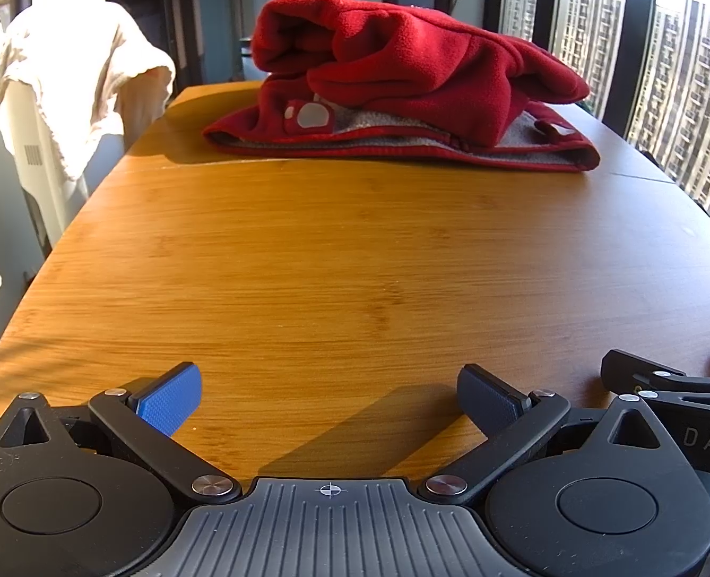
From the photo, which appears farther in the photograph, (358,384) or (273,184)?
(273,184)

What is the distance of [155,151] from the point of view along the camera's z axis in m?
0.321

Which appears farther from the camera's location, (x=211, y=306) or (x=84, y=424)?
(x=211, y=306)

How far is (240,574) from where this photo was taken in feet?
0.143

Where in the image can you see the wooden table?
[328,269]

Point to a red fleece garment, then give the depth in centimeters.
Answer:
(407, 83), 27.3 centimeters

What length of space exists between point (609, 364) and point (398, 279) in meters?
0.115

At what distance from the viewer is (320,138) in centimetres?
29.8

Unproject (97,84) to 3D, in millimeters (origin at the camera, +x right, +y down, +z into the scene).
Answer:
(-247, -197, 287)

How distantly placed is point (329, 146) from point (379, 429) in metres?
0.234

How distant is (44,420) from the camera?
2.57 inches

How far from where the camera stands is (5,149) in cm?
39.2

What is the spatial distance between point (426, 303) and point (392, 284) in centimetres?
2.1

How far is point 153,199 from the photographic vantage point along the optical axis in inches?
10.08

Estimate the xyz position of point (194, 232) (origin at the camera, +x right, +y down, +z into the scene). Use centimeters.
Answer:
(-9.8, -3.4, 22.8)

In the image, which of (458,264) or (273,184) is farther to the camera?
(273,184)

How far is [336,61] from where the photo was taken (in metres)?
0.279

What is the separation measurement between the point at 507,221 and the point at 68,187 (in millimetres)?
397

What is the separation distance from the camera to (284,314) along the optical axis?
0.184 meters
